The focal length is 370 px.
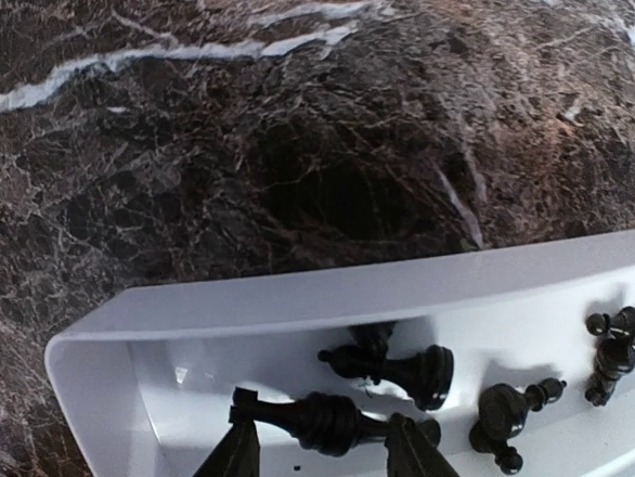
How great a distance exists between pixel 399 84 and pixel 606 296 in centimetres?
10.7

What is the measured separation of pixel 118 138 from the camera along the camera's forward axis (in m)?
0.094

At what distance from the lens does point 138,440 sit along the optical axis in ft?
0.305

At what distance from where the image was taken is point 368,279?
0.287 ft

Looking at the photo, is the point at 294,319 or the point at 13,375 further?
the point at 13,375

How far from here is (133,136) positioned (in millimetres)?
94

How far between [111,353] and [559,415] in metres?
0.163

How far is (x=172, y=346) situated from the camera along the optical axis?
10.3 centimetres

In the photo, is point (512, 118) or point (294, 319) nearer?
point (294, 319)

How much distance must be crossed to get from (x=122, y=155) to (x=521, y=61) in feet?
0.407

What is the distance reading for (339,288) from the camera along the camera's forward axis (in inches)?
3.23

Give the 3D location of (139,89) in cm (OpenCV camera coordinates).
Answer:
(-5.0, -4.2, 9.2)

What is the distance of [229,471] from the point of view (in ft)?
0.215

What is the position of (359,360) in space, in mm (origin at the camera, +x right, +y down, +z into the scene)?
(12, 34, 101)

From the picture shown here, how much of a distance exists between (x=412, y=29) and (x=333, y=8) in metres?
0.023

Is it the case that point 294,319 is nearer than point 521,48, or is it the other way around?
point 294,319

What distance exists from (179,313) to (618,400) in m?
0.181

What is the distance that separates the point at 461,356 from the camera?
10.8 cm

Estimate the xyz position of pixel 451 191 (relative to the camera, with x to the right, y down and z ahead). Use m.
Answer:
(0.038, -0.014, 0.102)

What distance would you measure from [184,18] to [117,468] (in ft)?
0.414

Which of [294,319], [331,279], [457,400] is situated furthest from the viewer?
[457,400]

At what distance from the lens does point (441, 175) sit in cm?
10.1

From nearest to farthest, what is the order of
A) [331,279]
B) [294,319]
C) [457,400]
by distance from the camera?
1. [294,319]
2. [331,279]
3. [457,400]
